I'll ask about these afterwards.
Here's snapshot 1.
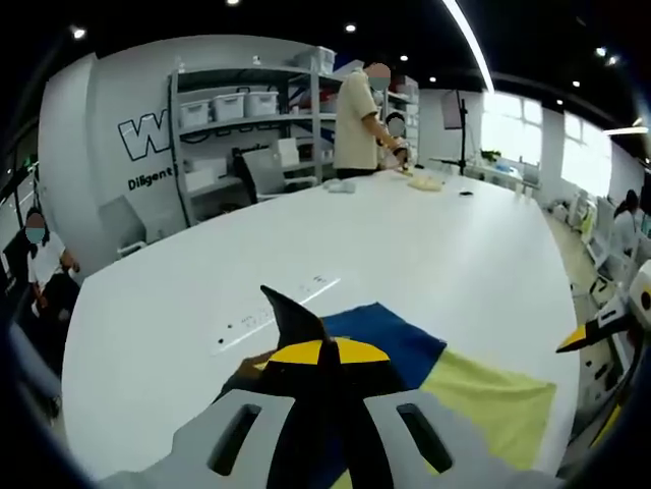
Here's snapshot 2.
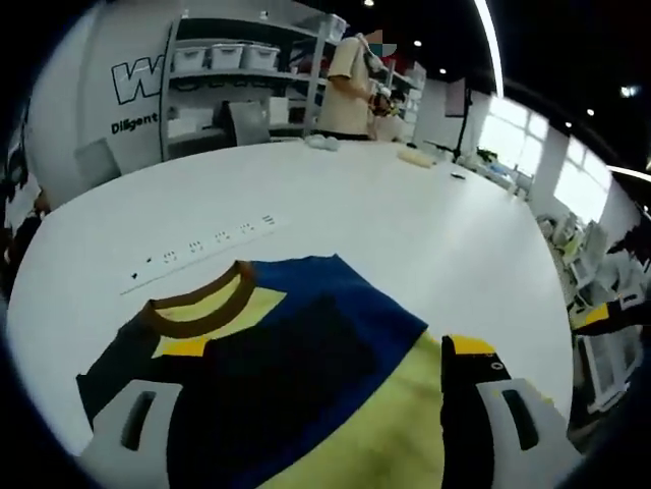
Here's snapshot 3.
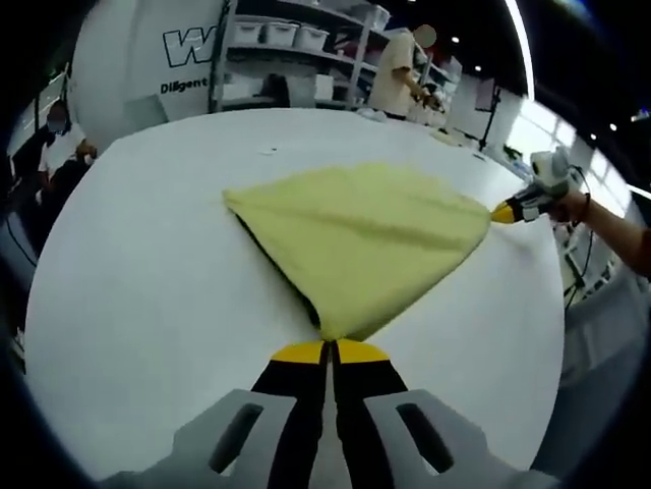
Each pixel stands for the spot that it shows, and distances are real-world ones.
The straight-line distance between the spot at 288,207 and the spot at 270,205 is 2 centimeters.
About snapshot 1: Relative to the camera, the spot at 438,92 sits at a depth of 385 centimeters.
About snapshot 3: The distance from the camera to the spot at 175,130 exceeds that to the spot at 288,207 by 25 centimeters.
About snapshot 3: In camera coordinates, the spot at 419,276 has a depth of 18 centimeters.
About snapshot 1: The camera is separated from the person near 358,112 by 118 centimeters.
